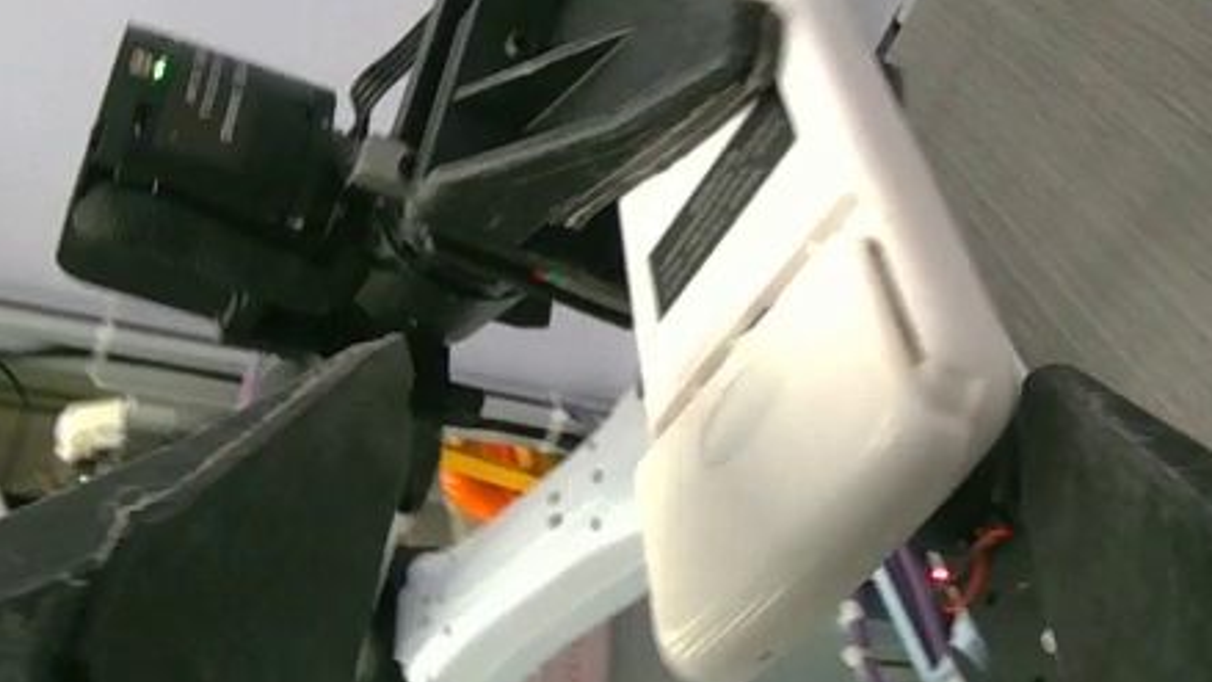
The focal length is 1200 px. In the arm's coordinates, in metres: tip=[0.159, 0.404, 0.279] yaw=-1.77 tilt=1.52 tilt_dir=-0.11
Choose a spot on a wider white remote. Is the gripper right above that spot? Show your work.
Wider white remote: at (796, 269)
Where the gripper would land: (731, 385)
Error right in the picture ≈ 0.012 m
Error up in the picture ≈ 0.013 m
Picture right, in the arm's axes = (cos(yaw), sin(yaw)) = (cos(-1.77), sin(-1.77)) = (-0.198, -0.980)
Picture up, in the arm's axes = (-sin(yaw), cos(yaw)) = (0.980, -0.198)
Move = error right × picture right + error up × picture up = 0.012 × (-0.198, -0.980) + 0.013 × (0.980, -0.198) = (0.010, -0.014) m
Target = tip + move = (0.159, 0.404) + (0.010, -0.014) = (0.169, 0.390) m
Length of the move = √(0.010² + (-0.014)²) = 0.017 m
Lined up (within 0.02 m)? 0.017 < 0.02, so yes
